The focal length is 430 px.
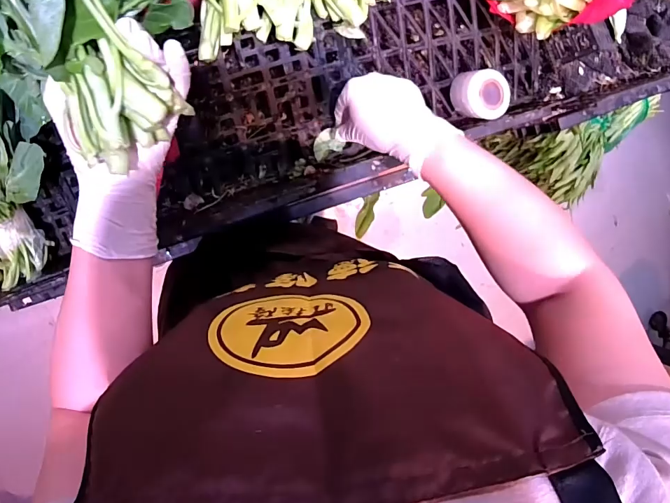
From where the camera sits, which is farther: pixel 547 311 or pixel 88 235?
pixel 547 311

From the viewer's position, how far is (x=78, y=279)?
0.275m

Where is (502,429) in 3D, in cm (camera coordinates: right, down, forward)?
(7.5, 8.3, 17.5)

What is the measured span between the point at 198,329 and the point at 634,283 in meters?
2.131

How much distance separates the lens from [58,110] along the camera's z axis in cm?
21.4

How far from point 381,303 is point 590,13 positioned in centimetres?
43.4

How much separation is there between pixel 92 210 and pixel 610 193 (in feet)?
6.127

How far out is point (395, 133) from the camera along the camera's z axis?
36.7 cm

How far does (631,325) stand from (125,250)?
14.17 inches

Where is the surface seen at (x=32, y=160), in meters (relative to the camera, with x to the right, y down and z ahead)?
(-0.295, -0.080, 0.338)

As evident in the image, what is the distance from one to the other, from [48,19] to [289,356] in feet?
0.714

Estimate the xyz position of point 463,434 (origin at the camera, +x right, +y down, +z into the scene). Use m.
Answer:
(0.056, 0.082, 0.172)

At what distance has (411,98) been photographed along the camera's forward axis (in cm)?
38.3

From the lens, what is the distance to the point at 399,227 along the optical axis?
4.353 ft

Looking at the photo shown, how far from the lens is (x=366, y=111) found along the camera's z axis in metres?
0.377

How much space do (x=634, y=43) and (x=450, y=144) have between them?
0.557 meters

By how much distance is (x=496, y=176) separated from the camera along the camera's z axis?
312mm

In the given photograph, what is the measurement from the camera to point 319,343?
0.219m

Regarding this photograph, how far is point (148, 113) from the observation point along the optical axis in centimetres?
21.7
